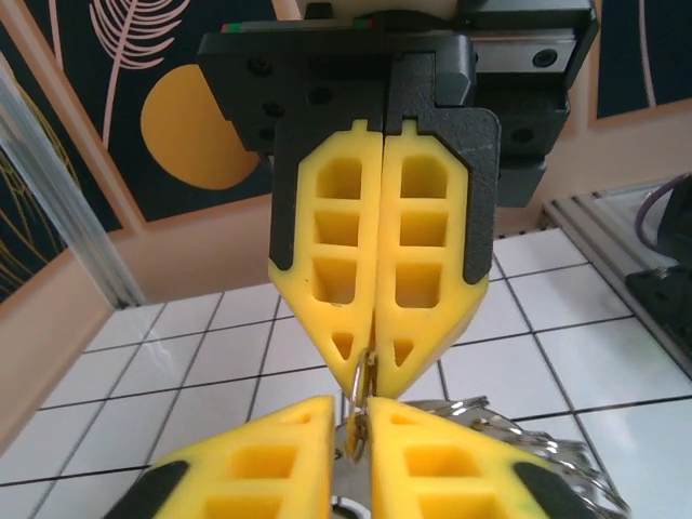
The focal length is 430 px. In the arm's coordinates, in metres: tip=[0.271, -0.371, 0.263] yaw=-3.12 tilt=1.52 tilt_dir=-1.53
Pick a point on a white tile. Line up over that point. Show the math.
White tile: at (609, 362)
Spot straight below the gripper: below the picture
Gap right in the picture ≈ 0.180 m
Gap up in the picture ≈ 0.229 m
Picture right, in the arm's axes = (cos(yaw), sin(yaw)) = (cos(-3.12), sin(-3.12)) = (-1.000, -0.022)
Picture up, in the arm's axes = (-sin(yaw), cos(yaw)) = (0.022, -1.000)
Move = gap right * picture right + gap up * picture up = 0.180 * (-1.000, -0.022) + 0.229 * (0.022, -1.000) = (-0.175, -0.233) m
Goal = tip + move = (0.271, -0.371) + (-0.175, -0.233) = (0.096, -0.604) m
Length of the move = sqrt((-0.175)^2 + (-0.233)^2) = 0.291 m
Lined up before the move (within 0.02 m)? 0.291 >= 0.02, so no
